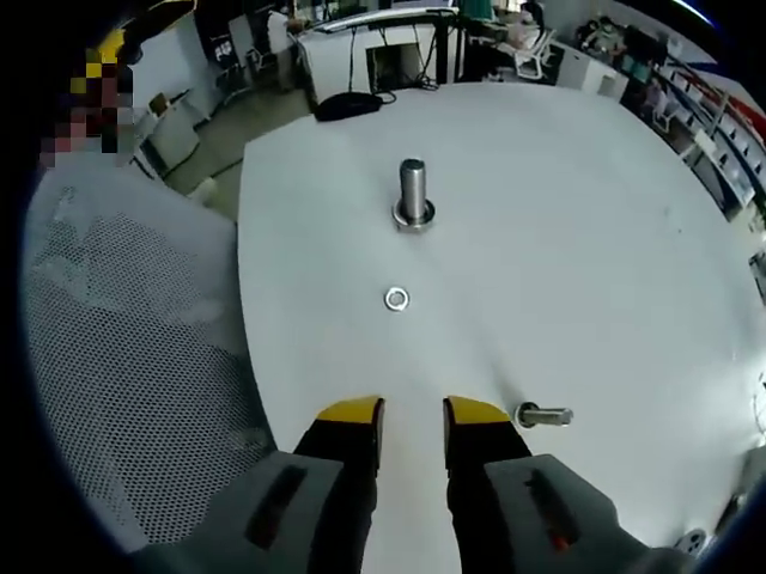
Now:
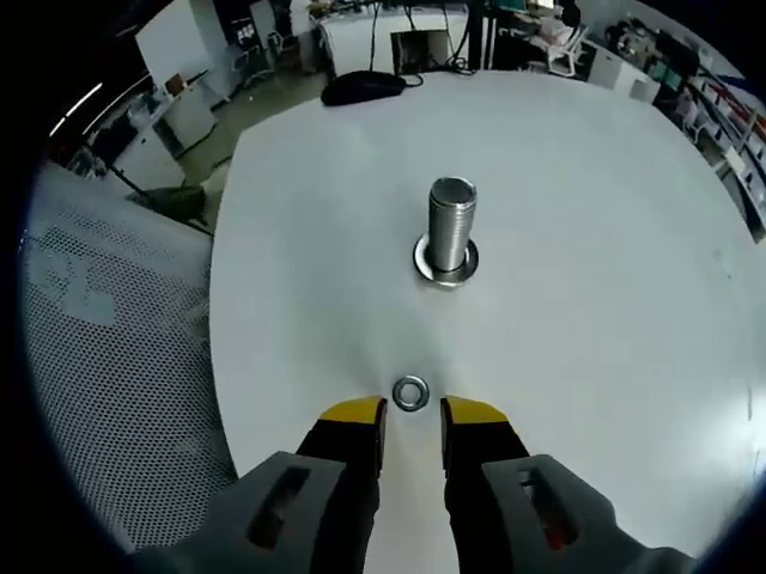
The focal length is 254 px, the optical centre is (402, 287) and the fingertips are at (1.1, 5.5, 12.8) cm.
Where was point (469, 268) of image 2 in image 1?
[429, 215]
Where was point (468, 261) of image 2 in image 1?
[428, 212]
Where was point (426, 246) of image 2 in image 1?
[400, 204]
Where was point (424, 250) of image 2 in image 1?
[399, 207]
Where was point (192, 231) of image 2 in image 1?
[220, 219]
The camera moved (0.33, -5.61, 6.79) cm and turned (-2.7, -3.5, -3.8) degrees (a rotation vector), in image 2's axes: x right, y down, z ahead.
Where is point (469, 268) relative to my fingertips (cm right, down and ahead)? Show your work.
Same point in image 1: (429, 215)
Lens distortion: small
Without the rotation = (429, 215) rotated by (2.7, 3.5, 3.8) degrees = (451, 204)
Parallax in y = 204 - 268 = -64 px
Pixels from centre = 204 - 287 = -83 px
Depth = (focal length * move down - pixels from centre * move ahead) / parallax = (254 * (-5.61) - (-83) * 6.79) / (-64) = (-1424.94 - (-563.57)) / (-64) = -861.37 / (-64) = 13.5 cm
Right of the camera ~ 3.7 cm
Down from the camera ~ -1.0 cm
From the fingertips = (right, down, depth) - fingertips = (3.7, -1.0, 13.5) - (1.1, 5.5, 12.8) = (2.6, -6.5, 0.7) cm
If I closed now, would that point be between the fingertips? no
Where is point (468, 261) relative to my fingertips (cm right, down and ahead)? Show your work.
Same point in image 1: (428, 212)
Lens distortion: small
Without the rotation = (428, 212) rotated by (2.7, 3.5, 3.8) degrees = (450, 201)
Parallax in y = 201 - 261 = -60 px
Pixels from centre = 201 - 287 = -86 px
Depth = (focal length * move down - pixels from centre * move ahead) / parallax = (254 * (-5.61) - (-86) * 6.79) / (-60) = (-1424.94 - (-583.94)) / (-60) = -841 / (-60) = 14.0 cm
Right of the camera = (x - centre x) * depth / focal length = (468 - 402) * 14.0 / 254 = 3.6 cm
Down from the camera = (y - centre y) * depth / focal length = (261 - 287) * 14.0 / 254 = -1.4 cm
From the fingertips = (right, down, depth) - fingertips = (3.6, -1.4, 14.0) - (1.1, 5.5, 12.8) = (2.5, -6.9, 1.2) cm
If I closed now, would that point be between the fingertips? no
